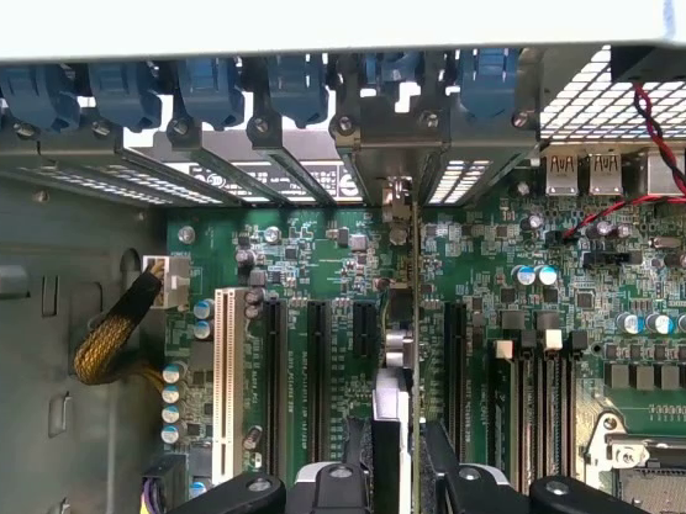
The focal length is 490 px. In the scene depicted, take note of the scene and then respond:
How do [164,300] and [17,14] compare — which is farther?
[164,300]

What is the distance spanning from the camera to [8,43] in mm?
79

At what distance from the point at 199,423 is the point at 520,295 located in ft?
0.519

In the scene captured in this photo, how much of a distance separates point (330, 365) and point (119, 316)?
94 mm

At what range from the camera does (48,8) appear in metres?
0.078

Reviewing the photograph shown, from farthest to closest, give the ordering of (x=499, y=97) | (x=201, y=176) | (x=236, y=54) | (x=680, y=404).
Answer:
(x=680, y=404), (x=201, y=176), (x=499, y=97), (x=236, y=54)

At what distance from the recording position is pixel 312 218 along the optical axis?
22.6 cm

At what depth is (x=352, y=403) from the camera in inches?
8.71

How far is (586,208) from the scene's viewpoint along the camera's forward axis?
21.2 centimetres

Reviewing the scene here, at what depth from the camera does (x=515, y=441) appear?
0.210 meters

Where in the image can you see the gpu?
[397,380]

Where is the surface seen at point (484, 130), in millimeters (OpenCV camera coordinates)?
(33, -29, 111)

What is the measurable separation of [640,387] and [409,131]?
166 millimetres

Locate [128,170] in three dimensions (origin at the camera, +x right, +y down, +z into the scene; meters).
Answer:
(-0.063, -0.026, 0.145)

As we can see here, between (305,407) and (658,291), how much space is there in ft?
0.541

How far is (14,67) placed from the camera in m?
0.106

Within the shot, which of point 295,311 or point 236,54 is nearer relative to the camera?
point 236,54

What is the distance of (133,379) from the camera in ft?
0.718
